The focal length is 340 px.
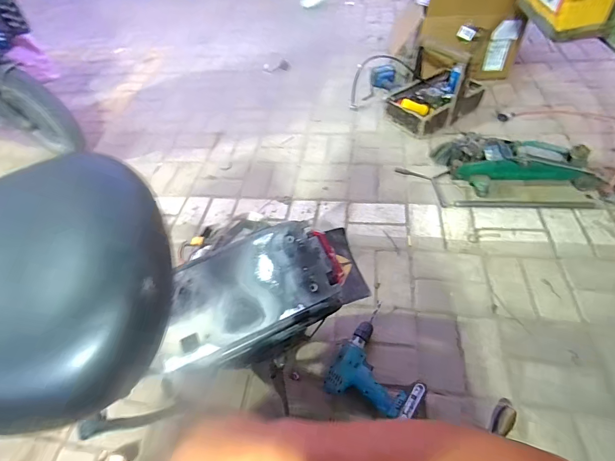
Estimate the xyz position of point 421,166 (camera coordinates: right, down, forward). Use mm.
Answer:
(412, -232, 1225)

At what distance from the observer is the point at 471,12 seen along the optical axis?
1378 millimetres

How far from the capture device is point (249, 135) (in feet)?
4.715

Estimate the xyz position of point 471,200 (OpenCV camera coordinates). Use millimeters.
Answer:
(546, -100, 1124)

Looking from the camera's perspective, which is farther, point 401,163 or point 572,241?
point 401,163

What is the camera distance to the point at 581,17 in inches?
39.66

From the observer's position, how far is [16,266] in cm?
22.3

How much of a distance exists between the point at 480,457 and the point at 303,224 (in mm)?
374

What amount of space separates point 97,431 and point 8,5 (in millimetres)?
1291

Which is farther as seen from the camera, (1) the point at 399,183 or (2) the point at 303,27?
(2) the point at 303,27

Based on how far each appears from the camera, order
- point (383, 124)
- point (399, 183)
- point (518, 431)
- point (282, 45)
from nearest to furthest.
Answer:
point (518, 431), point (399, 183), point (383, 124), point (282, 45)

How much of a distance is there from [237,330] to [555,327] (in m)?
0.758

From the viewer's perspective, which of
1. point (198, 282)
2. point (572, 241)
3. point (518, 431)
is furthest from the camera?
point (572, 241)

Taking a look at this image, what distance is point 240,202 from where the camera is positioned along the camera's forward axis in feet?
3.977

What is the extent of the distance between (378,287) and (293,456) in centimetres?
69.2

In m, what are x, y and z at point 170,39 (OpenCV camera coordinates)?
(-0.933, -1.298, 2.295)

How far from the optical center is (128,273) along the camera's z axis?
226 millimetres

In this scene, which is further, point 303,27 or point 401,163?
point 303,27

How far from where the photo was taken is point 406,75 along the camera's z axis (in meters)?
1.680

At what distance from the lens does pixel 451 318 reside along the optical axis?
892 mm

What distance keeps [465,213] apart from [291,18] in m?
1.924

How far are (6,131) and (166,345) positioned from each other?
5.052 feet

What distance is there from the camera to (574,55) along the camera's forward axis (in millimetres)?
1574
